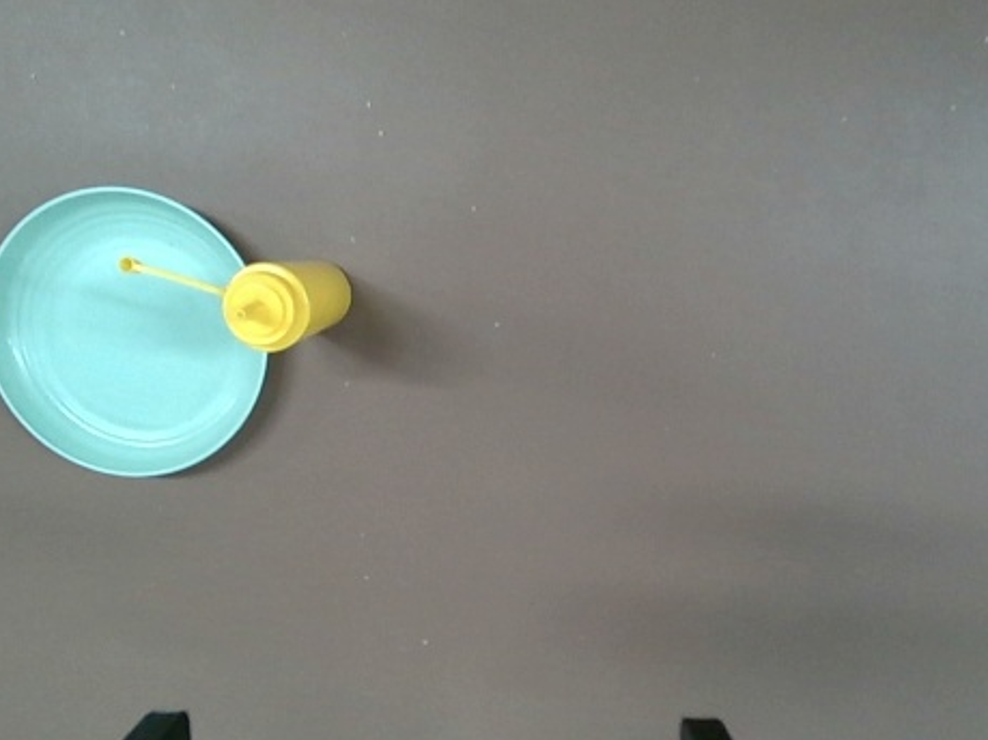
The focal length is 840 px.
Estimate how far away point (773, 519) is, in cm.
60.8
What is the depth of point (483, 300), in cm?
58.0
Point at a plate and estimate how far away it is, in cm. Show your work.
Pixel: (117, 366)
Opposite edges: (84, 189), (155, 473)
Apparent span = √((155 − 84)² + (473 − 189)²) = 293 px
True span ≈ 19.8 cm
Distance from the camera = focal length × true span ÷ apparent span = 840 × 19.8 ÷ 293 = 56.8 cm
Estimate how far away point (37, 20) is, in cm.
55.1
